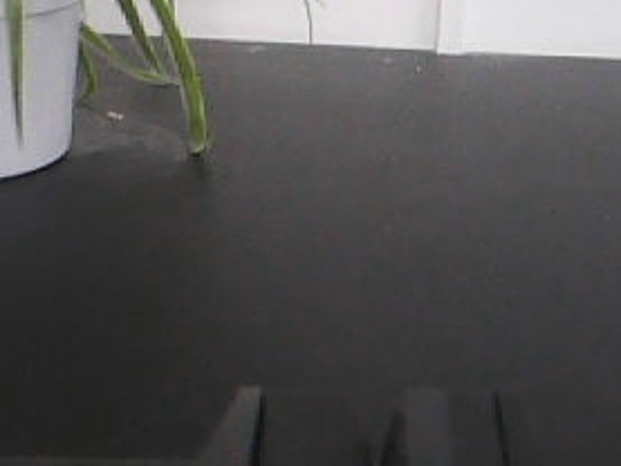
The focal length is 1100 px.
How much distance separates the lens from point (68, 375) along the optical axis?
50.4cm

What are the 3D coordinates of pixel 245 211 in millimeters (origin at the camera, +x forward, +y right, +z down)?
(692, -40, -13)

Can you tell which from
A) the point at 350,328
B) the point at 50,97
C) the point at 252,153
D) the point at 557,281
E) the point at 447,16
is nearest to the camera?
the point at 350,328

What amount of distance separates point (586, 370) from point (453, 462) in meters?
0.43

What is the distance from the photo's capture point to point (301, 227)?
67.0 cm

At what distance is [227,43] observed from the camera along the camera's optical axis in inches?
43.56

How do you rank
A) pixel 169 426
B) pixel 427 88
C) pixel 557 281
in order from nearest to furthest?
pixel 169 426, pixel 557 281, pixel 427 88

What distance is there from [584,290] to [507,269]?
0.151 ft

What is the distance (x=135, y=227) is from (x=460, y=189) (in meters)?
0.22

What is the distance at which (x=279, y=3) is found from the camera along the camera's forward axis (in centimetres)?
110.2

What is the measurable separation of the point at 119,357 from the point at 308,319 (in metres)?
0.10

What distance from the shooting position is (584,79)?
3.353 feet

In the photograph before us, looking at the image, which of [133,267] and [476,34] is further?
[476,34]

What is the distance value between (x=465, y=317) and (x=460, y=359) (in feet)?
0.15

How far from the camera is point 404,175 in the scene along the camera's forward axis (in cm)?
76.2

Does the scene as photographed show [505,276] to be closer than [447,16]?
Yes

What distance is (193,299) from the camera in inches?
22.70

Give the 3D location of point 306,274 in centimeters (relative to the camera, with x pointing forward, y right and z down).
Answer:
(60.6, -0.2, 2.3)

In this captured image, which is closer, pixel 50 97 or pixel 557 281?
pixel 557 281

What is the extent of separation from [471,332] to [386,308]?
0.05 m

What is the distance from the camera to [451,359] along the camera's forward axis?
520 mm

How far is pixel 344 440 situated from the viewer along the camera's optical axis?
11.0 centimetres

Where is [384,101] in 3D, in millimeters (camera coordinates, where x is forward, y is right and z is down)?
(929, 63, -111)
